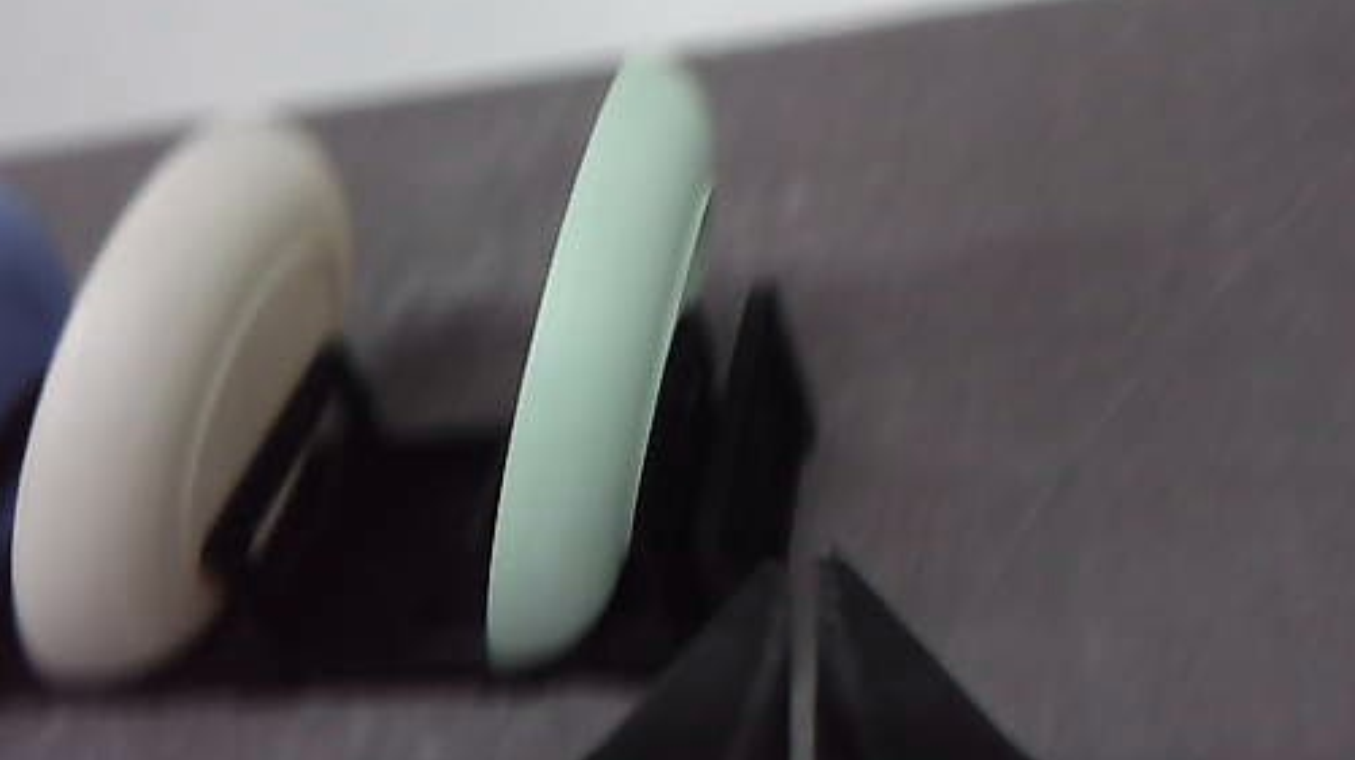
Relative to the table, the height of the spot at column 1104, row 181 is 0 millimeters.
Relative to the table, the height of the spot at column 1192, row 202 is 0 millimeters.
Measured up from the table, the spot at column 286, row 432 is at 71 millimeters.
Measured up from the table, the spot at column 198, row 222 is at 170 millimeters.
